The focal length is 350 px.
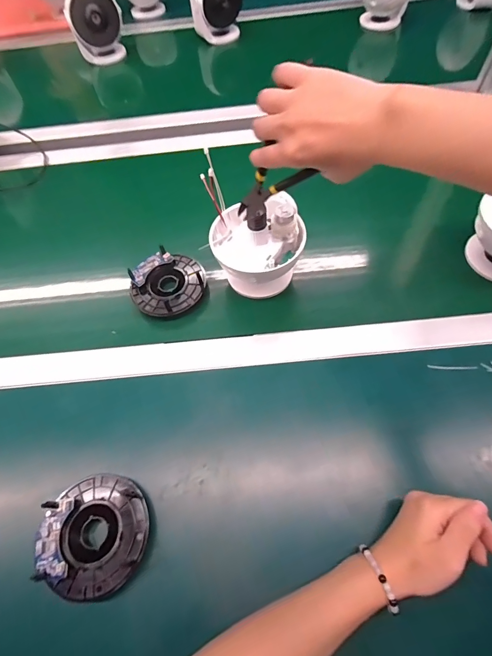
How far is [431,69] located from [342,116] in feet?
3.938

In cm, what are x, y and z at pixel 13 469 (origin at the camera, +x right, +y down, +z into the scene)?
(-46.7, 28.3, 69.5)

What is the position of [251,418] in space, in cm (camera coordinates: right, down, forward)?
(1.2, 20.8, 79.9)

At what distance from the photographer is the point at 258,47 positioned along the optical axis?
35.39 inches

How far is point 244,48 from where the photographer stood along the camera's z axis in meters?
0.893

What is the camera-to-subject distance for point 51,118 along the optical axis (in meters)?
1.039

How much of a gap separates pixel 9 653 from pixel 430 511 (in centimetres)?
78.8

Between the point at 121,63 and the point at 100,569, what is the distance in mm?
1064

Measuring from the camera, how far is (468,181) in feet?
0.728

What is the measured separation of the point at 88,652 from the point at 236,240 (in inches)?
34.02

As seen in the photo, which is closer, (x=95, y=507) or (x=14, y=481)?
(x=95, y=507)

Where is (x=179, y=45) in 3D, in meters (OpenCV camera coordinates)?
(-0.190, -0.802, 0.982)

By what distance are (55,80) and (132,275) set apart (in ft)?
3.003

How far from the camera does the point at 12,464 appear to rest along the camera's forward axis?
0.697 metres

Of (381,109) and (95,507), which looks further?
(95,507)

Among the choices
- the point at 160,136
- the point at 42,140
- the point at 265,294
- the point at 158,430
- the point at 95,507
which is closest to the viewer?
the point at 95,507

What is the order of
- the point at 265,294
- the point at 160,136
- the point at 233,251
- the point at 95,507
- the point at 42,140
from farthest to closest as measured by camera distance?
the point at 160,136
the point at 42,140
the point at 265,294
the point at 233,251
the point at 95,507

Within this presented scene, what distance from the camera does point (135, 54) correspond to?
101.5 centimetres

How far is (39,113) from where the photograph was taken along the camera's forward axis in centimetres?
101.6

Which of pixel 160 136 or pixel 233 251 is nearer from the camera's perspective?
pixel 233 251

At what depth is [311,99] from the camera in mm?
253

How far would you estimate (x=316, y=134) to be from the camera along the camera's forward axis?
258 mm

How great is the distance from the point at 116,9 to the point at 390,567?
1117 millimetres
